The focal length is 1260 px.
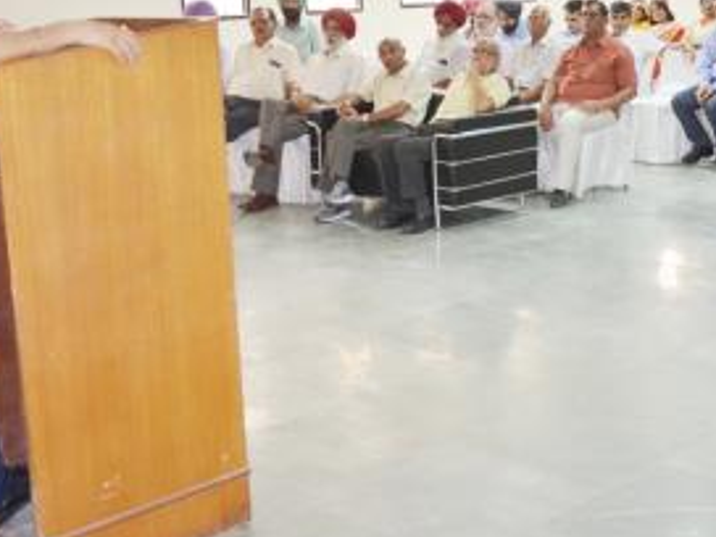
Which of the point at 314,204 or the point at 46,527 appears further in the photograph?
the point at 314,204

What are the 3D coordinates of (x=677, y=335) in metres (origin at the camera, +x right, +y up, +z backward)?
(1.19, -0.25, -4.59)

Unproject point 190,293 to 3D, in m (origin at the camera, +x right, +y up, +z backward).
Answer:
(-0.38, -0.06, -2.91)

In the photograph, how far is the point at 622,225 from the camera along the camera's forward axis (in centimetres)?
664

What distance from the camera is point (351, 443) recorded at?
372cm

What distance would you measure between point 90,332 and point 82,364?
69 mm

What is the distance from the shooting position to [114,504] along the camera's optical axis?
289 centimetres

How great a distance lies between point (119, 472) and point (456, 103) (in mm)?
4625

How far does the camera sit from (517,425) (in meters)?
3.79

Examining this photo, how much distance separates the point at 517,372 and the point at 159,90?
76.9 inches

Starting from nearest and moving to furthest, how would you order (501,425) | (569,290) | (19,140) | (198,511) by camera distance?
(19,140), (198,511), (501,425), (569,290)

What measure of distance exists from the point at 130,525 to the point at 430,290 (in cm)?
271

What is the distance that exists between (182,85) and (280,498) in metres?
1.15

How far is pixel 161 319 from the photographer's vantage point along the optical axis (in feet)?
9.43

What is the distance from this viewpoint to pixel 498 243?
20.8 ft

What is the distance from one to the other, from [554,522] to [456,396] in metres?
1.03

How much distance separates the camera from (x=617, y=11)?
31.2 ft

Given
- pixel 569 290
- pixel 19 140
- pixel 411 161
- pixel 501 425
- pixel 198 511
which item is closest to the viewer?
pixel 19 140

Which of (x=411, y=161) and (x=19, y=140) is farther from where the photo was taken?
(x=411, y=161)

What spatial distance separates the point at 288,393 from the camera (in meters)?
4.21

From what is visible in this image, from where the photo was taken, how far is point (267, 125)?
7.76 metres

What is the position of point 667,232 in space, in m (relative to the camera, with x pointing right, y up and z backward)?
(1.60, 0.18, -6.39)
